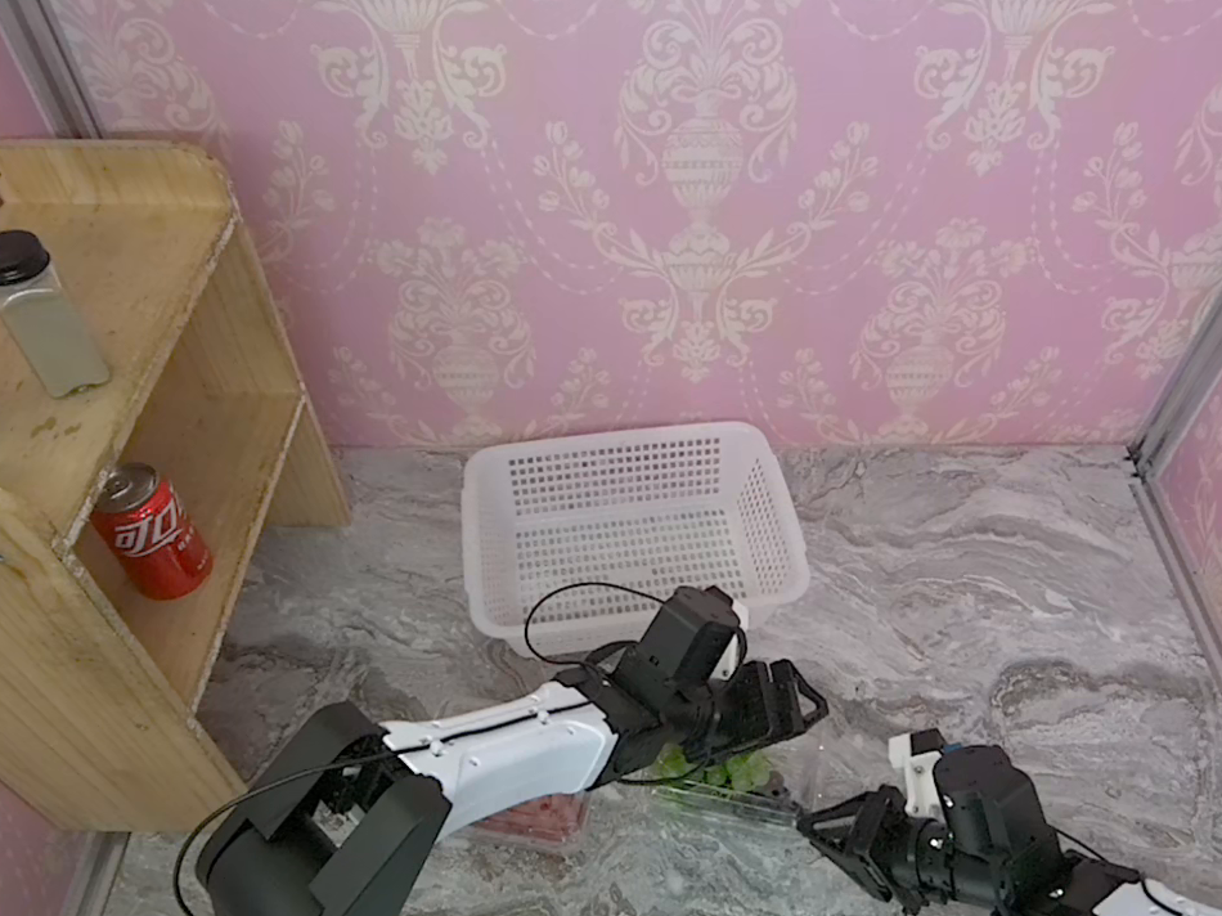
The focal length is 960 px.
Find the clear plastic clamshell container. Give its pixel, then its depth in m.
(548, 806), 0.865 m
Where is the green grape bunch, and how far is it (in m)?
(745, 773), 0.894 m
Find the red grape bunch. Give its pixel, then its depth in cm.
(555, 816), 85.9 cm
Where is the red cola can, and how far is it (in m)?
(165, 555), 0.773 m
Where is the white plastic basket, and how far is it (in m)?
(565, 538), 1.137 m
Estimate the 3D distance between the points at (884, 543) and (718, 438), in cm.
23.6
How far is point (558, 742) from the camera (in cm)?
60.7
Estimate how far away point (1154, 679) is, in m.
1.021
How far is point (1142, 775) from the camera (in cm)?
94.7
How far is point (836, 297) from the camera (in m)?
1.081
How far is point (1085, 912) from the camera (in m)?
0.625
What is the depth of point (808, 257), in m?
1.038
